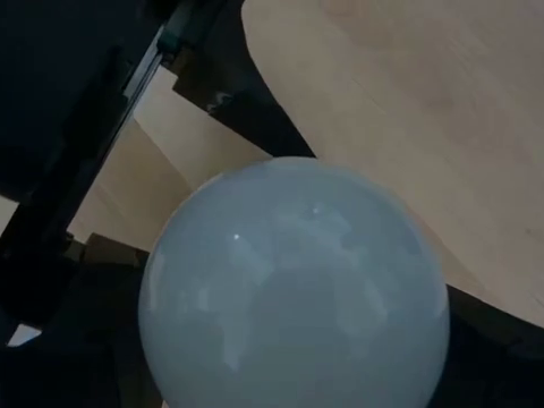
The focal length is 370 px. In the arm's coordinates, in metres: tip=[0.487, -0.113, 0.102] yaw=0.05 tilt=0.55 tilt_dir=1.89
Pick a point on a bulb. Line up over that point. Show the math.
Bulb: pixel (294, 313)
Spot straight below the gripper: (279, 271)
Gap right in the picture ≈ 0.006 m
Gap up in the picture ≈ -0.006 m
Picture right, in the arm's axes = (cos(yaw), sin(yaw)) = (cos(0.05), sin(0.05)) = (0.999, 0.050)
Picture up, in the arm's axes = (-sin(yaw), cos(yaw)) = (-0.050, 0.999)
Move = gap right × picture right + gap up × picture up = 0.006 × (0.999, 0.050) + (-0.006) × (-0.050, 0.999) = (0.006, -0.006) m
Target = tip + move = (0.487, -0.113) + (0.006, -0.006) = (0.493, -0.119) m
Distance to move = √(0.006² + (-0.006)²) = 0.008 m
Lined up already (within 0.02 m)? 0.008 < 0.02, so yes
